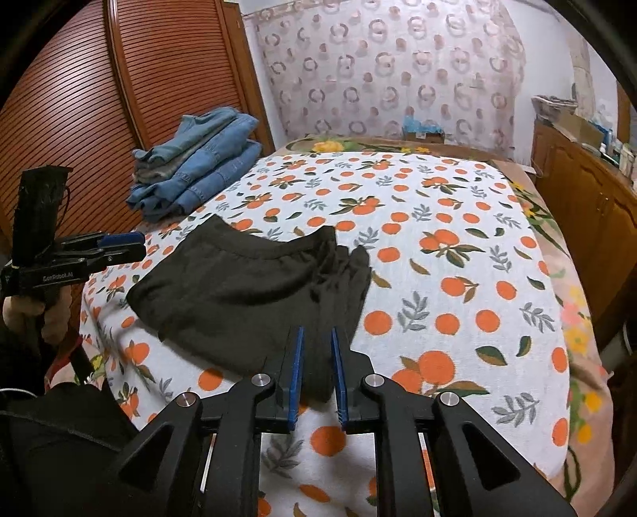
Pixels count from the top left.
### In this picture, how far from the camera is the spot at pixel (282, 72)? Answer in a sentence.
The distance between the lens and the spot at pixel (282, 72) is 168.7 centimeters.

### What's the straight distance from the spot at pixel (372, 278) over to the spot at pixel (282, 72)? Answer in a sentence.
The vector from the spot at pixel (372, 278) to the spot at pixel (282, 72) has a length of 234.2 centimeters.

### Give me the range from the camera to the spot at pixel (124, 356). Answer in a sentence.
Measured from the camera, the spot at pixel (124, 356) is 19.4 centimeters away.

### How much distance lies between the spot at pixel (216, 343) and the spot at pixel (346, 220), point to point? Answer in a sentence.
The distance separating the spot at pixel (216, 343) and the spot at pixel (346, 220) is roughly 18.6 centimeters.

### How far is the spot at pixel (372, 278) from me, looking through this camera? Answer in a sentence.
The spot at pixel (372, 278) has a depth from the camera of 20.6 centimeters.

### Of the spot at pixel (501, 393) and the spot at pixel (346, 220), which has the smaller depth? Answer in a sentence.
Between the spot at pixel (346, 220) and the spot at pixel (501, 393), the nearer to the camera turns out to be the spot at pixel (501, 393).

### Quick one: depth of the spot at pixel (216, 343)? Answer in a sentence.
The estimated depth of the spot at pixel (216, 343) from the camera is 17.6 centimeters.

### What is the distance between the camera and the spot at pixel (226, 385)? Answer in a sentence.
The distance between the lens and the spot at pixel (226, 385) is 15.9 centimeters.

